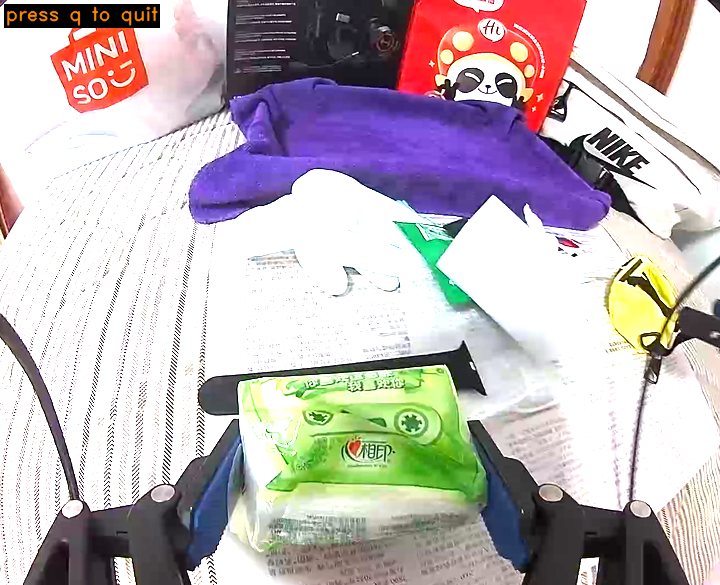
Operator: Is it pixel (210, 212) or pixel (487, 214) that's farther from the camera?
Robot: Probably pixel (210, 212).
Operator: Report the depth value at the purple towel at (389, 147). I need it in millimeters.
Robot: 315 mm, roughly.
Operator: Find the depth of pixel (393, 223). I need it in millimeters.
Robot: Pixel (393, 223) sits about 183 mm away.
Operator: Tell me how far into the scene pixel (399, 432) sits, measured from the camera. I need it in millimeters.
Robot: 89 mm.
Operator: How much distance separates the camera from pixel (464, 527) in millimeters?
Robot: Somewhere near 111 mm.
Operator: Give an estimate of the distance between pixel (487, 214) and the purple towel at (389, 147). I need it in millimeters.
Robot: My estimate is 187 mm.
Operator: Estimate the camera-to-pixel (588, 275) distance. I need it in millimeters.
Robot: Estimated at 239 mm.
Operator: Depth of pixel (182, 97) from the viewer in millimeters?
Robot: Somewhere near 292 mm.
